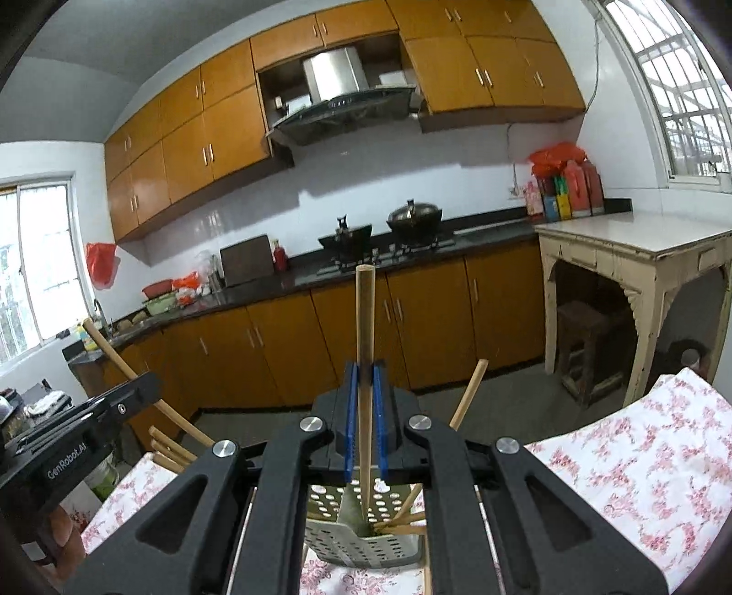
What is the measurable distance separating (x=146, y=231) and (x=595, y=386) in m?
3.195

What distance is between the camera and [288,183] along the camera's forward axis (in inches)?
70.04

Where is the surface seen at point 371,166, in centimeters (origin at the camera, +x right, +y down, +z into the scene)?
(3.4, -84.7, 170.0)

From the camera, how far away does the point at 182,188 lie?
4.839ft

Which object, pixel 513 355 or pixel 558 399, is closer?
pixel 558 399

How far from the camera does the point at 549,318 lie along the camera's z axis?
47.49 inches

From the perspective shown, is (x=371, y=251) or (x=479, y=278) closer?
(x=479, y=278)

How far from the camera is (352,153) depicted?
1.687 metres

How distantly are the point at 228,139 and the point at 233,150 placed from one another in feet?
0.281

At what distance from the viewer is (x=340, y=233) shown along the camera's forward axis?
1.412m

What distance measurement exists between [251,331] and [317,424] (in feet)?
4.986

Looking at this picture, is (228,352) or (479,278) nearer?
(479,278)

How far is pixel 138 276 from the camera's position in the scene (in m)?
1.918

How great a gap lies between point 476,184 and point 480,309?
891 millimetres

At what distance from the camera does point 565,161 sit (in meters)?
1.282

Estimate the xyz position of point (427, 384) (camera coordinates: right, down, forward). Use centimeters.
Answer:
(34.1, 47.9, 147.9)

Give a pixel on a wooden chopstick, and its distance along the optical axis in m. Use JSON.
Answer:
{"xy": [366, 315], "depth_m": 0.106}

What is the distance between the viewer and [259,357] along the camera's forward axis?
1507 millimetres
